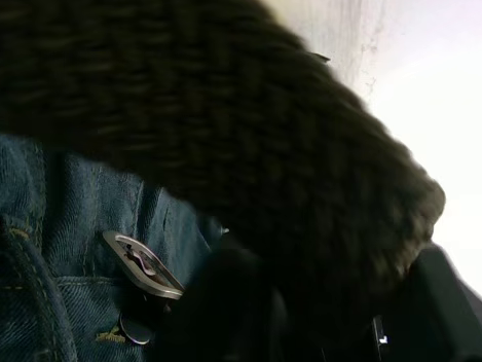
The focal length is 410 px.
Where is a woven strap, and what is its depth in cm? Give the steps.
Location: (177, 85)
Endpoints: (156, 182), (262, 6)
Size in pixels = sqrt((262 - 156)^2 + (182 - 6)^2) = 205 px
Real size ≈ 3.1 cm
Depth = focal length * real size / size in pixels = 410 * 3.1 / 205 = 6.2 cm
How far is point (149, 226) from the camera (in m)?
0.22
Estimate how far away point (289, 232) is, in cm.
6.4
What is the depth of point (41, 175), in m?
0.14
